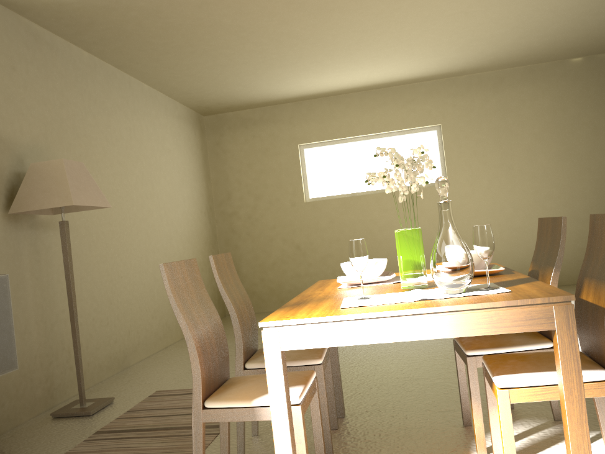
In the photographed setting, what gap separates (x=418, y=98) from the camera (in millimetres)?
7667

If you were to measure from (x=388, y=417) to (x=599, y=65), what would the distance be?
20.6ft

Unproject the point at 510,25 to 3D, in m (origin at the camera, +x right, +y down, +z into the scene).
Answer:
(2.17, -2.10, 5.74)

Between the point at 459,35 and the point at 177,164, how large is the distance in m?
3.67

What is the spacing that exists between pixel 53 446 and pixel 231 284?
1.51 metres

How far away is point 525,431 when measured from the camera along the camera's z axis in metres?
2.67

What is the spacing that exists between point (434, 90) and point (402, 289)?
5.92 meters

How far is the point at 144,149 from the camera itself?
611cm

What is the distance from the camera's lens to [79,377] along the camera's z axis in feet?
12.9

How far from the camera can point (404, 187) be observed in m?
2.31

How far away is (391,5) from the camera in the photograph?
16.0 ft

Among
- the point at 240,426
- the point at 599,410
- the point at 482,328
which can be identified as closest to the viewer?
the point at 482,328

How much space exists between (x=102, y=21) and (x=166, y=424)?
3215mm

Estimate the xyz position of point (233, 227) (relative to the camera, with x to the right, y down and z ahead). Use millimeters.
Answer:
(-1025, 9, 8147)

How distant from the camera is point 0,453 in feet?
10.6

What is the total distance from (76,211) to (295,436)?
2.91 metres

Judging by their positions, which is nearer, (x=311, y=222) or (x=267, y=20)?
(x=267, y=20)

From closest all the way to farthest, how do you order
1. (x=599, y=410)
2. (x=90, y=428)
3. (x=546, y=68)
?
(x=599, y=410), (x=90, y=428), (x=546, y=68)

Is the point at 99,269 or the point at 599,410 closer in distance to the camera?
the point at 599,410

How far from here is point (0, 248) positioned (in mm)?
3753

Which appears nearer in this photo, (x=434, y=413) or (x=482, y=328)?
(x=482, y=328)

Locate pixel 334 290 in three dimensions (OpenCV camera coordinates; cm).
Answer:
(15, 30, 260)

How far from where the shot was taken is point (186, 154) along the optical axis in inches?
288
